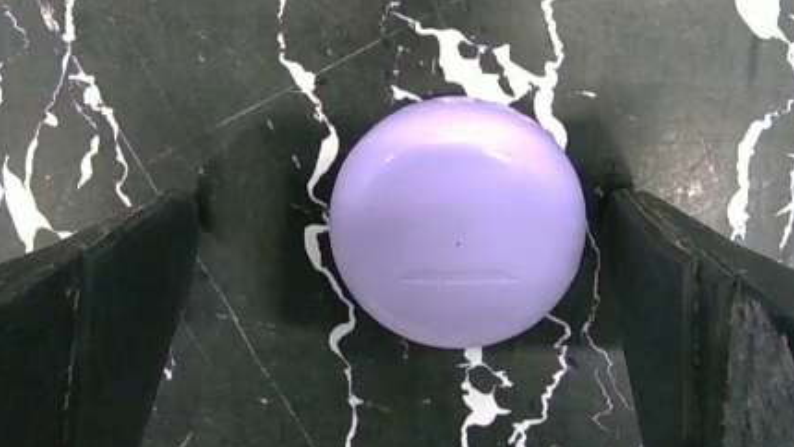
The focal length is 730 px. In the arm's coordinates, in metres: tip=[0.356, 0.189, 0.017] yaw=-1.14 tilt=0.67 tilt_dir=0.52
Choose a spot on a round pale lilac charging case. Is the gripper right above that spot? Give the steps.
Round pale lilac charging case: at (457, 198)
Where the gripper would land: (399, 203)
Offset right in the picture ≈ 0.012 m
Offset up in the picture ≈ 0.007 m
Picture right, in the arm's axes = (cos(yaw), sin(yaw)) = (cos(-1.14), sin(-1.14)) = (0.418, -0.909)
Picture up, in the arm's axes = (-sin(yaw), cos(yaw)) = (0.909, 0.418)
Move = offset right · picture right + offset up · picture up = 0.012 · (0.418, -0.909) + 0.007 · (0.909, 0.418) = (0.011, -0.008) m
Goal = tip + move = (0.356, 0.189) + (0.011, -0.008) = (0.367, 0.181) m
Distance to move = √(0.011² + (-0.008)²) = 0.014 m
Lined up (within 0.02 m)? 0.014 < 0.02, so yes
